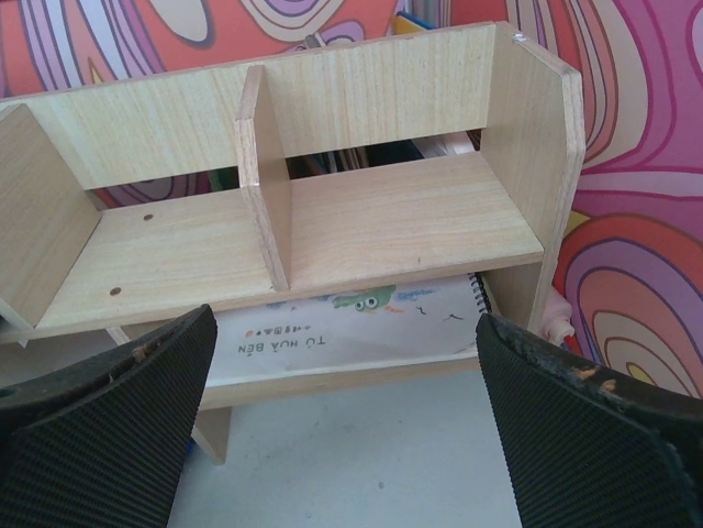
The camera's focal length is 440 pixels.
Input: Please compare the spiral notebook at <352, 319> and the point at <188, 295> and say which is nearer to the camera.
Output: The point at <188, 295>.
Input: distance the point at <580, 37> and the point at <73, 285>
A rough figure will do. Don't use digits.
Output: Nineteen inches.
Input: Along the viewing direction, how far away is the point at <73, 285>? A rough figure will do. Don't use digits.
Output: Thirteen inches.
